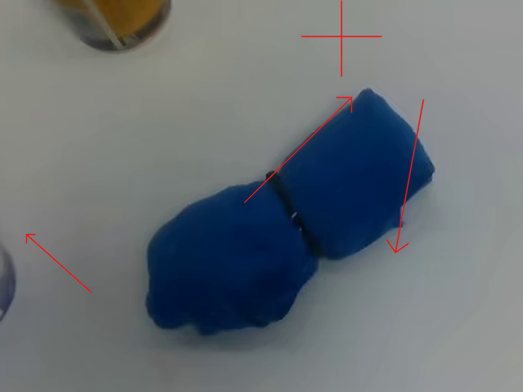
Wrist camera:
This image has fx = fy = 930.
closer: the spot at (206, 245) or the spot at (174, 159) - The spot at (206, 245).
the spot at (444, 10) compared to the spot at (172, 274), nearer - The spot at (172, 274).
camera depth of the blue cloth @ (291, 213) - 47 centimetres.
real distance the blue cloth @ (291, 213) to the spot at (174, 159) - 10 centimetres.
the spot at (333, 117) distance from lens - 49 centimetres.
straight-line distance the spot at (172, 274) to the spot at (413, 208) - 13 centimetres.
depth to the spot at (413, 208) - 50 centimetres.
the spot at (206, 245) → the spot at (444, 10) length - 21 centimetres.
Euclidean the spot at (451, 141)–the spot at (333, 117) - 7 centimetres.
